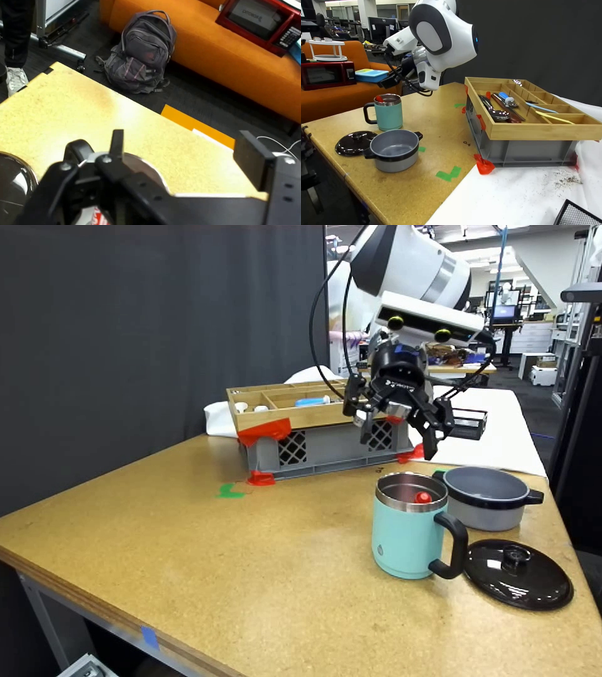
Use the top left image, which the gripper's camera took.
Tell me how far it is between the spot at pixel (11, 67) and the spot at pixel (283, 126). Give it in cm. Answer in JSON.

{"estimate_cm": 177.5}

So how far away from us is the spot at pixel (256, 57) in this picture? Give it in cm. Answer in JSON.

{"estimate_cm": 143.2}

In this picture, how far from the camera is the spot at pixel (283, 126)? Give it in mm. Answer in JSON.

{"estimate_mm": 1798}

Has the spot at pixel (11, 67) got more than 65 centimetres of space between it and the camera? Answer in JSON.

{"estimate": true}

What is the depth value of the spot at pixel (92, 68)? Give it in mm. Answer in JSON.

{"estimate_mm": 1472}

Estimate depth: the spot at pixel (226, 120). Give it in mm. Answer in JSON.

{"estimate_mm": 1626}

